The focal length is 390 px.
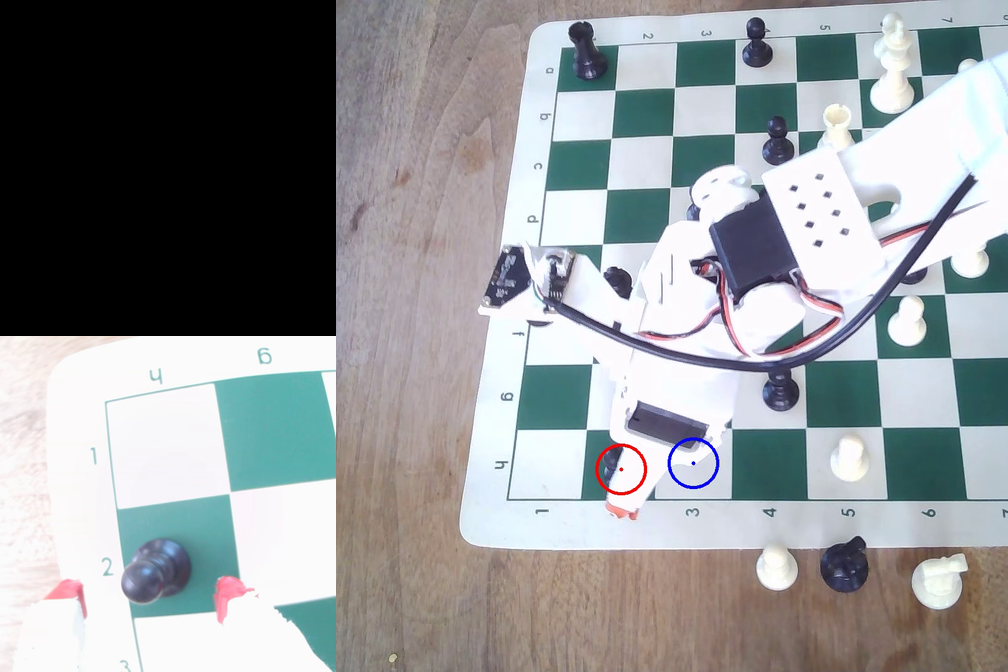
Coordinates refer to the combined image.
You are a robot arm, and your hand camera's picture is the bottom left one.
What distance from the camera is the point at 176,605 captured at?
0.123 meters

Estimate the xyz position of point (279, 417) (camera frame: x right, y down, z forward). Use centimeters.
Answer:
(3.5, -2.8, 11.6)

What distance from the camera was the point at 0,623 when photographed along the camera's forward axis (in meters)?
0.138

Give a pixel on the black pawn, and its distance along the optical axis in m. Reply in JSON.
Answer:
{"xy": [156, 570], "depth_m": 0.098}

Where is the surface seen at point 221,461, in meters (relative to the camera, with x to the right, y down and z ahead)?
(0.017, -0.013, 0.120)

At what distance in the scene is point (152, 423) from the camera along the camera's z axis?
12.5cm

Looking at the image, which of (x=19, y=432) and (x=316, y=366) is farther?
(x=19, y=432)

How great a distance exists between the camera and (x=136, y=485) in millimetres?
126

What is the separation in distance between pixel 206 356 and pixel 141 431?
0.034m

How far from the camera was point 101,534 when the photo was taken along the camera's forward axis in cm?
12.8

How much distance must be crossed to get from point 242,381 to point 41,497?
8.1 centimetres

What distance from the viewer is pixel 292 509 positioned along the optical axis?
4.54 inches

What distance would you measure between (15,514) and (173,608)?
0.225 feet

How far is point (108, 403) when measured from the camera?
0.421ft

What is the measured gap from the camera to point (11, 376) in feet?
0.454

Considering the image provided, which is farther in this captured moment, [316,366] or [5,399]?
[5,399]

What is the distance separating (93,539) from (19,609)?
0.045 m
